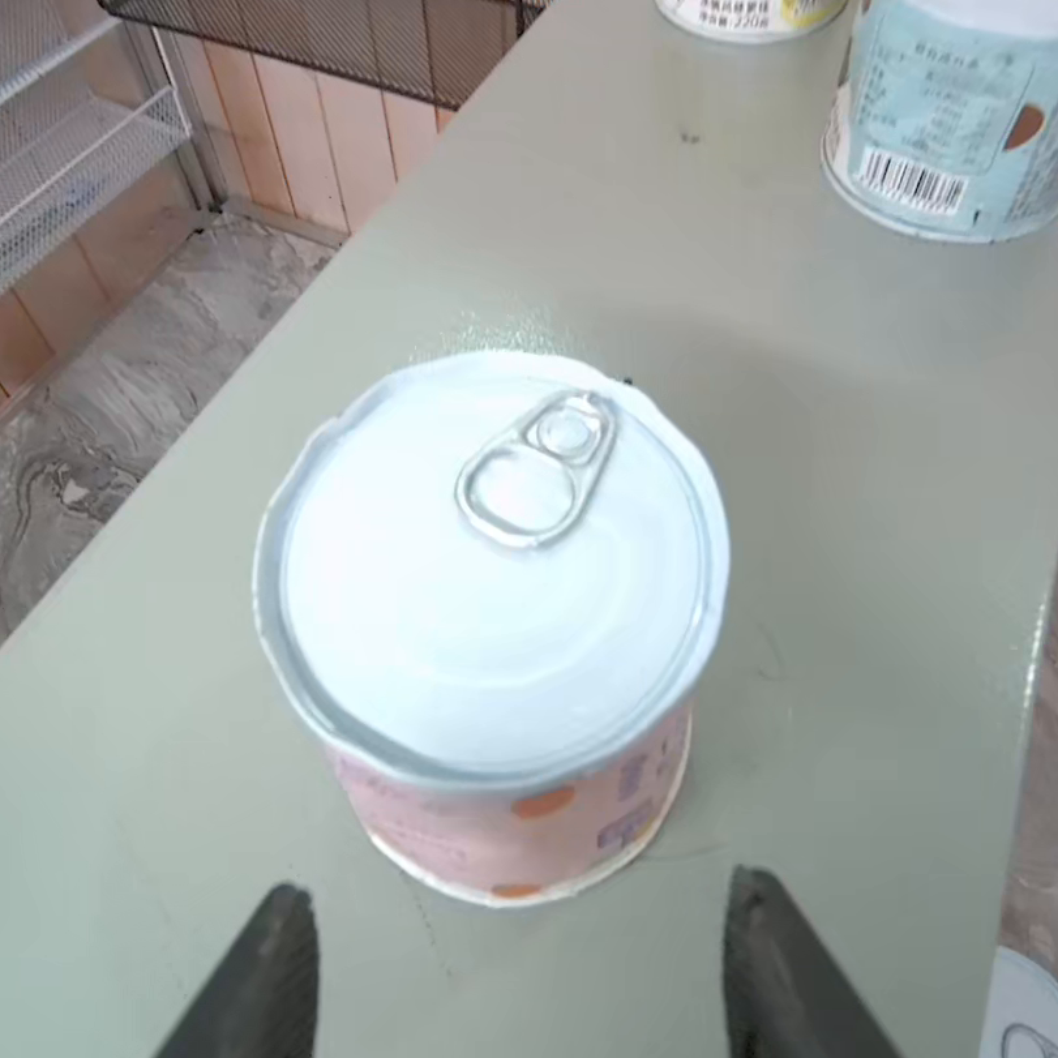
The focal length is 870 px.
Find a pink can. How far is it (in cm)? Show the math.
Location: (489, 613)
Opposite edges: (255, 564), (700, 675)
Size in the image = sqrt((700 - 255)^2 + (675 - 564)^2) = 459 px
Actual size ≈ 6.9 cm
Depth = focal length * actual size / size in the image = 870 * 6.9 / 459 = 13.1 cm
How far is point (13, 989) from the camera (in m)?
0.162
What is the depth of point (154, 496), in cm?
22.4
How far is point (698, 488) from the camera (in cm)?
13.9
